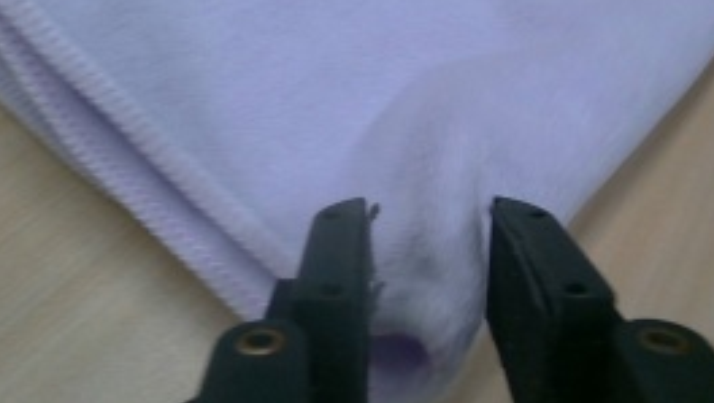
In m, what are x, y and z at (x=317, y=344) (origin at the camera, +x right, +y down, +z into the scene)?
(-0.005, 0.018, 0.074)

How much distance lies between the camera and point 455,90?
0.518 ft

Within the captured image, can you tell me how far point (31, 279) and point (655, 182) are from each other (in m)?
0.174

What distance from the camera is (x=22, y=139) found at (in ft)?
0.507

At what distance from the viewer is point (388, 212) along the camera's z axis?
122 mm

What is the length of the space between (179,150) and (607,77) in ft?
0.401

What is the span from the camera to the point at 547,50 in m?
0.174

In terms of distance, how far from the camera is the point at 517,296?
0.271 feet

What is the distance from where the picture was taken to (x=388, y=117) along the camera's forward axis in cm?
15.6

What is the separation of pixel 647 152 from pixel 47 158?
0.580 feet

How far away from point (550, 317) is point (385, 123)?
0.090 metres

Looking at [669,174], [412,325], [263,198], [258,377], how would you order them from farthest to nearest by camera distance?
[669,174] > [263,198] > [412,325] > [258,377]

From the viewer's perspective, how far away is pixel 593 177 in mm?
146

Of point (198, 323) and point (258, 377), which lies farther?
point (198, 323)

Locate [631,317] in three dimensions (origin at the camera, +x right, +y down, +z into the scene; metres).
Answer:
(0.072, 0.031, 0.152)

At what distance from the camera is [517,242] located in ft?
0.287

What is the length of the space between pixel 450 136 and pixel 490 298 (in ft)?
0.158

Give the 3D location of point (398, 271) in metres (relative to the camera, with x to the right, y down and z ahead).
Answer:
(0.008, 0.013, 0.108)

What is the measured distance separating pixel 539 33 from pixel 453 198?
0.302 ft

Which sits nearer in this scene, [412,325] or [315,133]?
[412,325]

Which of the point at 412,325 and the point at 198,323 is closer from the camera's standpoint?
the point at 412,325

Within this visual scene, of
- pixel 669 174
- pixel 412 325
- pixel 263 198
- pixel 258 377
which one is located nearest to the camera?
pixel 258 377

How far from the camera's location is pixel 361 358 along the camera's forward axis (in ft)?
0.242
